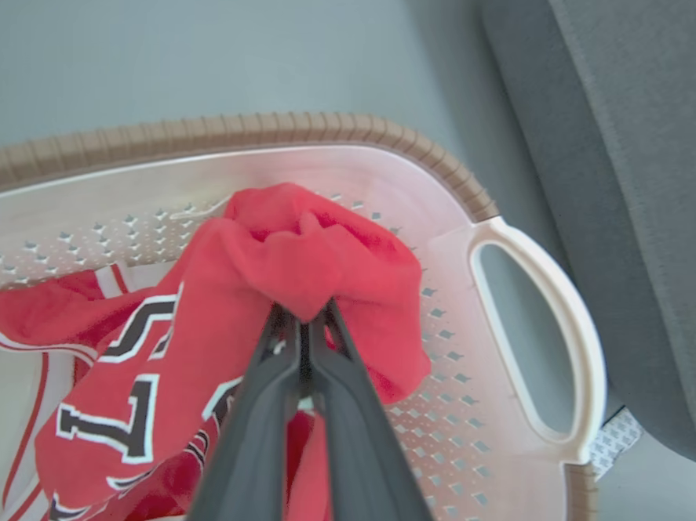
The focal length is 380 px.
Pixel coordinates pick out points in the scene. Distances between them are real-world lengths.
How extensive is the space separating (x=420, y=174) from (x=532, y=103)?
9.94 inches

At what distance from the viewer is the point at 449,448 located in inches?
8.74

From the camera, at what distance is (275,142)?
15.0 cm

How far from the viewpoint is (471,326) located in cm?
19.8

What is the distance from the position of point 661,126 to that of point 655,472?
0.39 meters

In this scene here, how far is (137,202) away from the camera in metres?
0.14

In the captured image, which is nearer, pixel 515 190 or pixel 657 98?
pixel 657 98

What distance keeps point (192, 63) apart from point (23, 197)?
0.23 metres

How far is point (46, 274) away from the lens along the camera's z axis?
163 millimetres

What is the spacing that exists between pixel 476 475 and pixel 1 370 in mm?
272

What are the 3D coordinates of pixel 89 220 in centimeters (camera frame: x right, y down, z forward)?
(-10.2, -1.6, 13.9)

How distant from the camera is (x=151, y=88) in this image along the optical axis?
0.894 ft

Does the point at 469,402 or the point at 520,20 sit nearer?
the point at 469,402

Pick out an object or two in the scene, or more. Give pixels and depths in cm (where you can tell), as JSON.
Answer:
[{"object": "basket", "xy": [106, 142], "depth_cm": 11.4}, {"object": "white handle", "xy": [571, 338]}, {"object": "clothing", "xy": [161, 381]}, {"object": "seat", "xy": [672, 170], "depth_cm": 29.2}]

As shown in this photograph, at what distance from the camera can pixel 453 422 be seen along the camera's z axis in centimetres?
21.9

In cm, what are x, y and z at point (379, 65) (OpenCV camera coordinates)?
(3.0, -19.6, 39.5)

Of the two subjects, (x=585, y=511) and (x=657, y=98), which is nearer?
(x=585, y=511)

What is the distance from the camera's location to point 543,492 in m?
0.18
